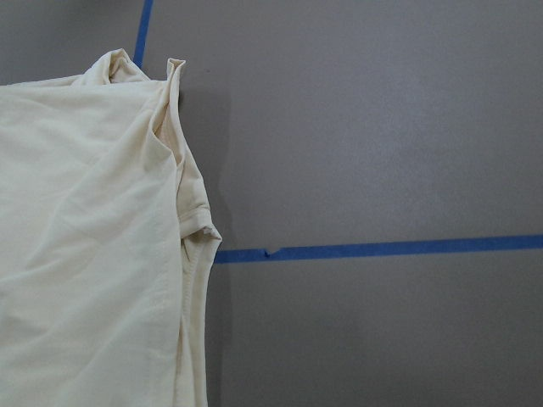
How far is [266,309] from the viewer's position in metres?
0.28

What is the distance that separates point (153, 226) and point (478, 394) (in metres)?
0.24

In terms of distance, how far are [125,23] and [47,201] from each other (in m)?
0.22

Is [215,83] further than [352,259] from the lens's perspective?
Yes

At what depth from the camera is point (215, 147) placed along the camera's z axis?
341mm

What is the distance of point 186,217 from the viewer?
30.3cm

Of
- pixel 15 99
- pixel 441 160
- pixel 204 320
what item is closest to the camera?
pixel 204 320

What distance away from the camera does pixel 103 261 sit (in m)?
0.29

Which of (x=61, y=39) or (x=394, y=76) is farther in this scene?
(x=61, y=39)

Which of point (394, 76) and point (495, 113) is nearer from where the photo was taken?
point (495, 113)

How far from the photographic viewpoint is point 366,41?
0.37 m

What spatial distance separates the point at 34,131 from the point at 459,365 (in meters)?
0.39

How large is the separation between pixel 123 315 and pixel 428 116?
279mm

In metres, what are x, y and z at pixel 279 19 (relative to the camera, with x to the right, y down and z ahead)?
(0.007, -0.185, 0.395)

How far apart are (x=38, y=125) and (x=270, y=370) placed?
0.971 ft

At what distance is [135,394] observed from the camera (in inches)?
9.71

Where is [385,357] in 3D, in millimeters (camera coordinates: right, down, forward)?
(73, 100, 253)

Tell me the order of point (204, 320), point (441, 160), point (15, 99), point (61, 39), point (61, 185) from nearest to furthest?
point (204, 320) < point (441, 160) < point (61, 185) < point (15, 99) < point (61, 39)

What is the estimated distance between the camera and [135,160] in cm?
32.9

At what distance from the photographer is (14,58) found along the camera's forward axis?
1.390 ft

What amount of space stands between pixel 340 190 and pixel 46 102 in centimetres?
28.2

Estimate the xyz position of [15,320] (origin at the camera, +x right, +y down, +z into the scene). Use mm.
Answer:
(-181, 84, 275)

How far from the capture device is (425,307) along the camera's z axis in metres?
0.26
